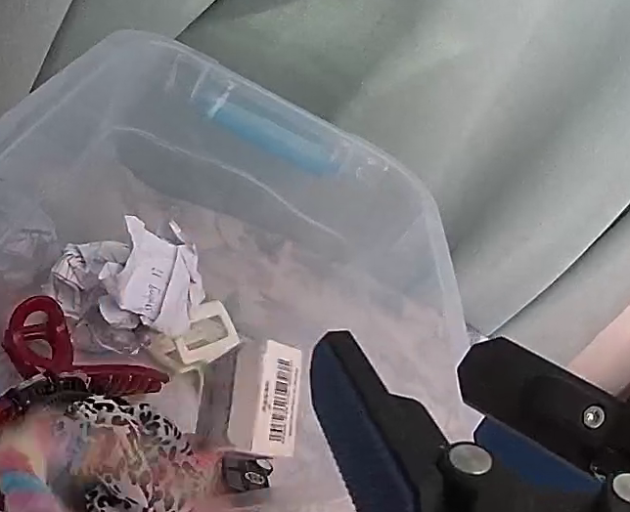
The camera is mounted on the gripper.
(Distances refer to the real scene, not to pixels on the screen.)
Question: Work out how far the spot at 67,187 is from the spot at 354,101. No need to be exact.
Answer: Approx. 8 inches

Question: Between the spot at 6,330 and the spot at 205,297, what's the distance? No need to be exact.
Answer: Approx. 6 inches

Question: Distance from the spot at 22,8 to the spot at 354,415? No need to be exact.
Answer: Approx. 11 inches

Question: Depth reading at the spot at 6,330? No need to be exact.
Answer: Approx. 11 inches

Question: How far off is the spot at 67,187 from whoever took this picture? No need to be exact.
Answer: Approx. 13 inches

